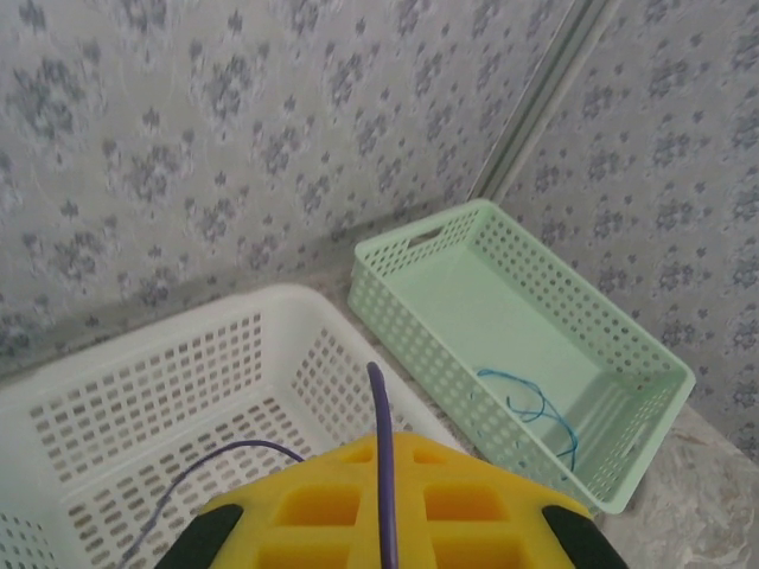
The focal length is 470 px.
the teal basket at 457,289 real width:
34.0 cm
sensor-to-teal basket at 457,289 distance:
61.5 cm
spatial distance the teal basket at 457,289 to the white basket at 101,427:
42.5 cm
